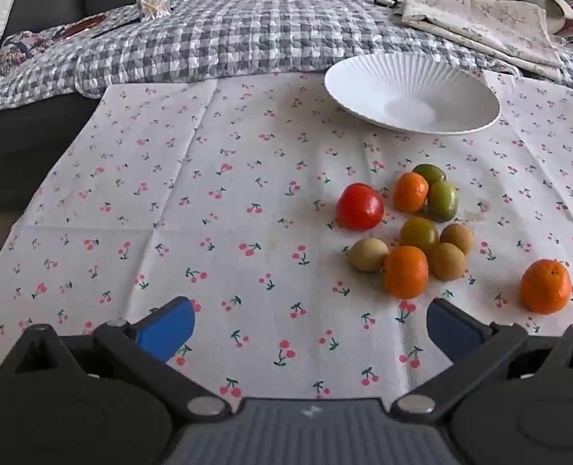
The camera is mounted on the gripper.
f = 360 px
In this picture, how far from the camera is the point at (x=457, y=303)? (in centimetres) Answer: Around 22.9cm.
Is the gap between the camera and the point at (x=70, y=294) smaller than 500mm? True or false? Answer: True.
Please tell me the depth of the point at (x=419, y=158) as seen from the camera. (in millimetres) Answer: Around 342mm.
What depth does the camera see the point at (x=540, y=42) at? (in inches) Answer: Around 18.2in.
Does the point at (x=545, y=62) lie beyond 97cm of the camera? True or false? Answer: False.
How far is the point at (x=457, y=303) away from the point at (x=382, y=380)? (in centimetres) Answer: Around 7.9cm.
